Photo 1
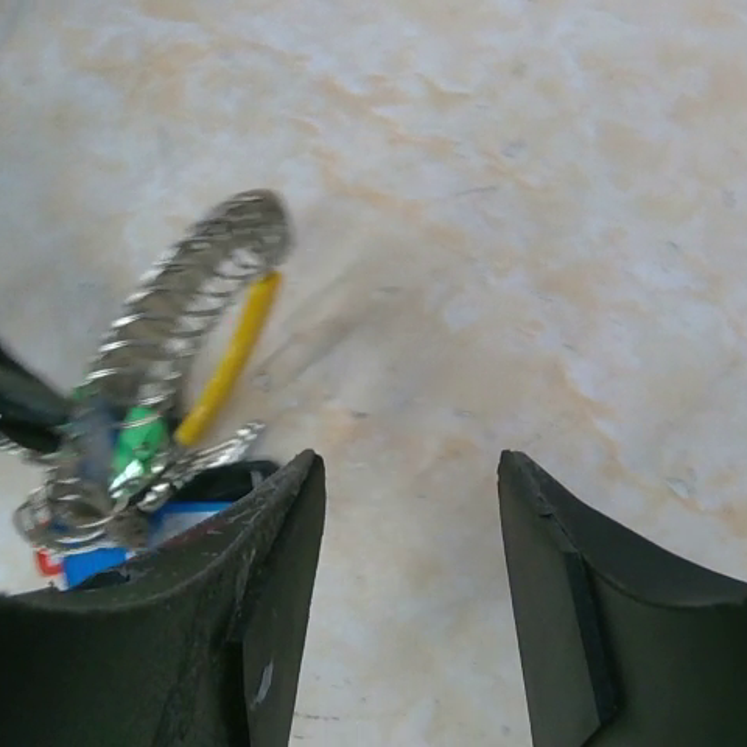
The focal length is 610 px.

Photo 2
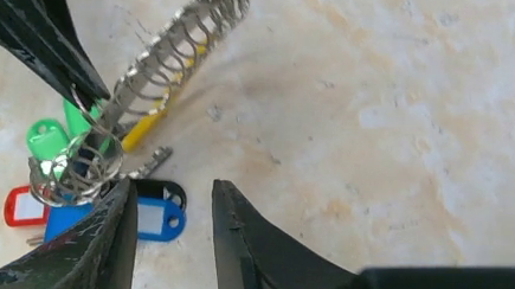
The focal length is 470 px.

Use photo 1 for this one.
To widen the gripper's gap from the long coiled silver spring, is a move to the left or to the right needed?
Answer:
right
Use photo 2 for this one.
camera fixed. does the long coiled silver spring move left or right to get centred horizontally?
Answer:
right
